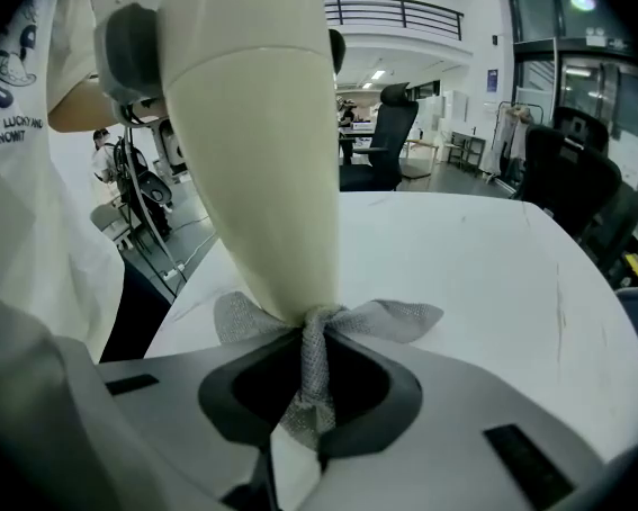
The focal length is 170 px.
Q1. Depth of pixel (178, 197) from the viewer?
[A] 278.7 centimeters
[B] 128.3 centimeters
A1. [A]

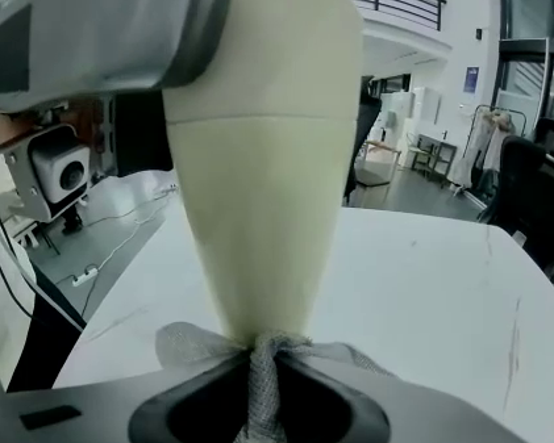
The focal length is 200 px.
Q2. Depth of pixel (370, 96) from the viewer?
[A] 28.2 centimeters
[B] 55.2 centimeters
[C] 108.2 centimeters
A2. [C]

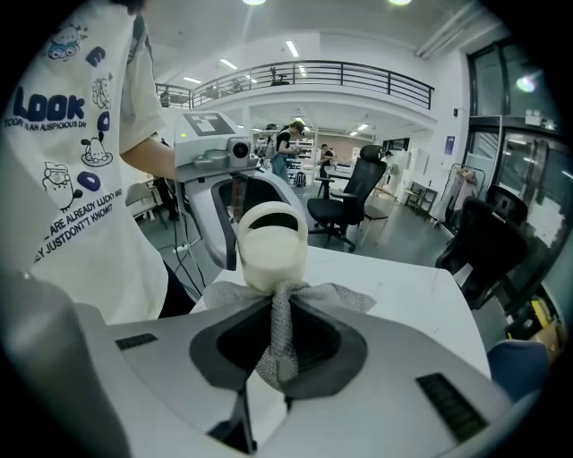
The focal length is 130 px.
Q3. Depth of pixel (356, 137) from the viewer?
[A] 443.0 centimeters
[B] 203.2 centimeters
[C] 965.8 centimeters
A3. [A]

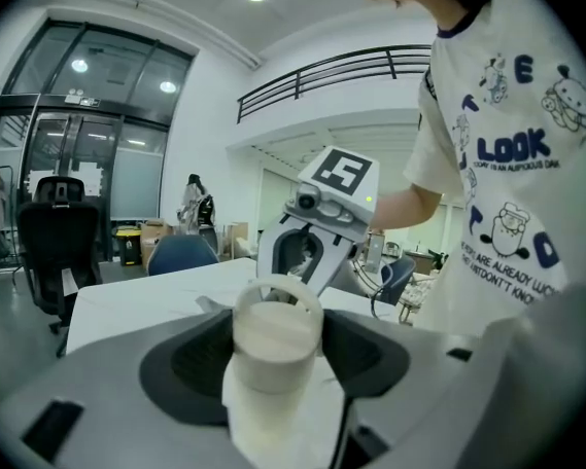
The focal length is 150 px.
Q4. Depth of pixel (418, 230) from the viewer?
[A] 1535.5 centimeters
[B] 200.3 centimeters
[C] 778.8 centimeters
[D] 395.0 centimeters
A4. [D]

